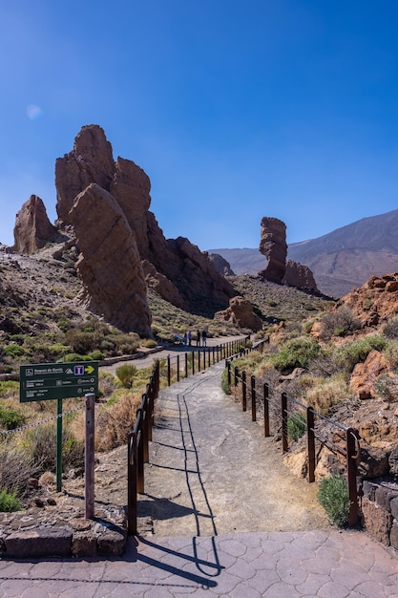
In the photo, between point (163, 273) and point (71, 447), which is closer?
point (71, 447)

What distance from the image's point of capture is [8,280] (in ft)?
134

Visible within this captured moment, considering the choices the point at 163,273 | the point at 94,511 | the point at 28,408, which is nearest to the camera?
the point at 94,511

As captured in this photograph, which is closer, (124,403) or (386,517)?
(386,517)

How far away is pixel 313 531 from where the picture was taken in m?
4.38

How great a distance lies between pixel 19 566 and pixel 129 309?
36.8 metres

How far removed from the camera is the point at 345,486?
461cm

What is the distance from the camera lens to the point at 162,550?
404 centimetres

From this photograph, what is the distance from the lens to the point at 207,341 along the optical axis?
142 feet

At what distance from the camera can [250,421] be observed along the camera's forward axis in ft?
31.6

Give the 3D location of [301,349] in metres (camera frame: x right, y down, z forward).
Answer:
(2.85, 1.40, 11.69)

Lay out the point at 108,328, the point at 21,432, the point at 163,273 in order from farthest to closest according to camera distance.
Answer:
1. the point at 163,273
2. the point at 108,328
3. the point at 21,432

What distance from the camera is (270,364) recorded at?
11914 millimetres

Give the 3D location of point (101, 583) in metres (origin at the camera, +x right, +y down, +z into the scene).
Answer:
(-0.82, 2.38, 3.51)

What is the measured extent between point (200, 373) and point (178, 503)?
14286 millimetres

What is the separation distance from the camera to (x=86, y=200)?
1676 inches

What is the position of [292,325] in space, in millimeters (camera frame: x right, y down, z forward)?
(4475, 1256, 20031)

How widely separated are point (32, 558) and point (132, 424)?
169 inches

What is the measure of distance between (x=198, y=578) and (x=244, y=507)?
1.70 metres

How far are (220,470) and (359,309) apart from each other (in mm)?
9898

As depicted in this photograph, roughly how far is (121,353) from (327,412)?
24.6 metres

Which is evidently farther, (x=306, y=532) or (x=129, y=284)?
(x=129, y=284)

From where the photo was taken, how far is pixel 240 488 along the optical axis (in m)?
5.78
